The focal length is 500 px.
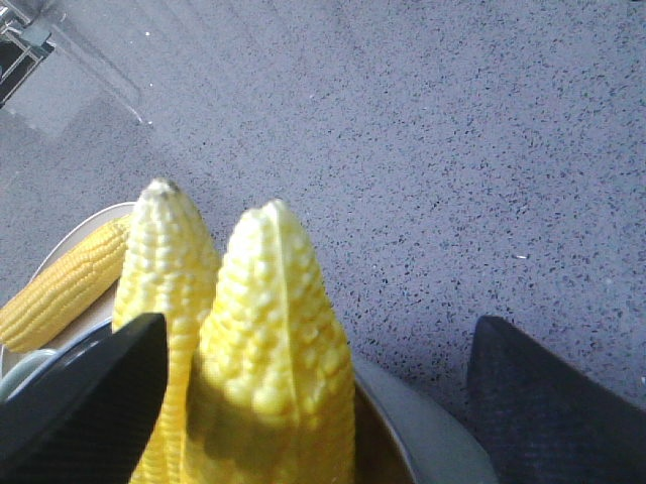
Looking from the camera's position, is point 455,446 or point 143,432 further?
point 455,446

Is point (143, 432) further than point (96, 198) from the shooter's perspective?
No

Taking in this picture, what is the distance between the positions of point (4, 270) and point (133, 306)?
557 millimetres

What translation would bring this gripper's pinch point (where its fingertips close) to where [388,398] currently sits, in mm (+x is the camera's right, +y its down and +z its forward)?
(19, 20, 26)

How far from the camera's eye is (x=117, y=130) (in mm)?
626

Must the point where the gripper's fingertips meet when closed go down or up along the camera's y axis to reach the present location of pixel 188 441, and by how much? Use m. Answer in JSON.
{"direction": "down", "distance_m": 0.018}

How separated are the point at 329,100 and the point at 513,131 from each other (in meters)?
0.171

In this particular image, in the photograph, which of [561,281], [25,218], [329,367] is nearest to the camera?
[329,367]

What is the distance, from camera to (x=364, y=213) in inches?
13.73

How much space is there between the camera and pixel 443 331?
27.5 centimetres

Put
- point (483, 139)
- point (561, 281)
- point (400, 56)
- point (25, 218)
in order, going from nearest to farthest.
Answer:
point (561, 281), point (483, 139), point (400, 56), point (25, 218)

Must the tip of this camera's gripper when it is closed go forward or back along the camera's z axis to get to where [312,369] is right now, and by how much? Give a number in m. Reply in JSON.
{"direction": "back", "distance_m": 0.020}

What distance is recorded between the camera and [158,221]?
0.415ft

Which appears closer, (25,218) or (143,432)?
(143,432)

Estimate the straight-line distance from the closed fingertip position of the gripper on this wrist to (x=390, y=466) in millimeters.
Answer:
34

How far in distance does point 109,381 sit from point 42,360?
0.192 meters

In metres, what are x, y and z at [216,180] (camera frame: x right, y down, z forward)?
(-0.099, -0.043, 0.461)

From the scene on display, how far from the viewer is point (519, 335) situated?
107 mm

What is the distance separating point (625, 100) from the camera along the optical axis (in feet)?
0.959

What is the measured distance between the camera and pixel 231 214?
0.424 meters

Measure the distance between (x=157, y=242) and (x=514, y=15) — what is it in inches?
13.69

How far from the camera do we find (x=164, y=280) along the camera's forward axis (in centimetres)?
13.0

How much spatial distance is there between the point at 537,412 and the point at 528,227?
0.684ft

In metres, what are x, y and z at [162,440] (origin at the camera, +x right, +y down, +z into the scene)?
(-0.047, 0.062, 0.145)

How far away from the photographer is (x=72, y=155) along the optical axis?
0.657 metres

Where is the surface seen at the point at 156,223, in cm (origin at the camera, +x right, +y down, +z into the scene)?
(-4.2, -0.1, 12.6)

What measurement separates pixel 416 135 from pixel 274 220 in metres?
0.286
